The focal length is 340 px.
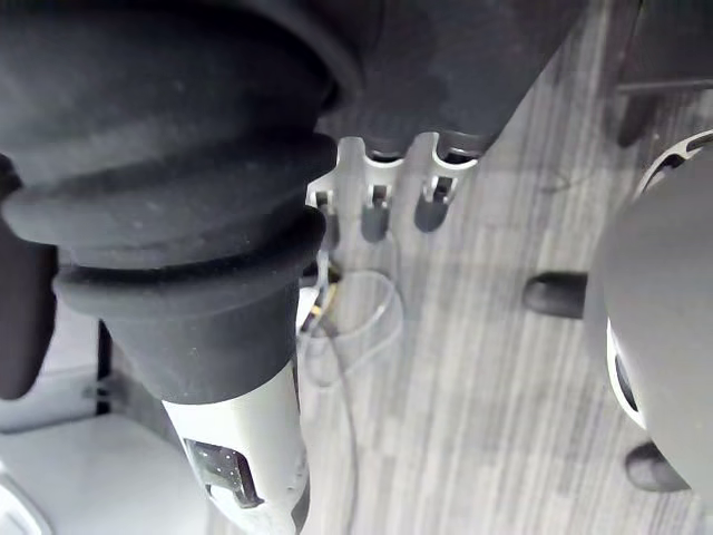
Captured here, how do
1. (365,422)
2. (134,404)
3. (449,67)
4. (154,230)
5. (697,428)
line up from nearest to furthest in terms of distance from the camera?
(154,230), (449,67), (697,428), (365,422), (134,404)

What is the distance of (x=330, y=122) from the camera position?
0.077 metres

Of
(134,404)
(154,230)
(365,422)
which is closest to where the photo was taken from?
(154,230)

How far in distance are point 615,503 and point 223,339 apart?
2.313ft

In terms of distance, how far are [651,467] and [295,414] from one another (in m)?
0.651

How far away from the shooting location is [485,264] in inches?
23.62

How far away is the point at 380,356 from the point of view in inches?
27.92

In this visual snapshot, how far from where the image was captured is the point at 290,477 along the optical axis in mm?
104

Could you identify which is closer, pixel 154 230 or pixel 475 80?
pixel 154 230

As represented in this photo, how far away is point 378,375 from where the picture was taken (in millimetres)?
714

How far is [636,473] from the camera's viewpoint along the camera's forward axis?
0.495 meters

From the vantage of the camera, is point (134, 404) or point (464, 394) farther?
point (134, 404)

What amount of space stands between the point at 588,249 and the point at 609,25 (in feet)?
1.115

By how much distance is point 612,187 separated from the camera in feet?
1.653

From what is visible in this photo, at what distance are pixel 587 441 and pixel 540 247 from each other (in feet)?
1.028

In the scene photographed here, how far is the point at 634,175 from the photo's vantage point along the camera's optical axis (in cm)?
49.0

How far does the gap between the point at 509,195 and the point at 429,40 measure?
581 mm

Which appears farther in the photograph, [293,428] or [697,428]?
[697,428]

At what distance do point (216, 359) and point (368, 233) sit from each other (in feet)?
0.485

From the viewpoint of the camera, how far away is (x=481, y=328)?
60.6 cm

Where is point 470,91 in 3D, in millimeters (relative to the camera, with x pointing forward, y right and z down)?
(80, 30, -45)

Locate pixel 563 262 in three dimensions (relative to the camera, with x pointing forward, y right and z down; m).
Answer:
(0.539, 0.346, -0.031)

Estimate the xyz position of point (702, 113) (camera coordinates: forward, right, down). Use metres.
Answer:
(0.449, 0.490, -0.232)
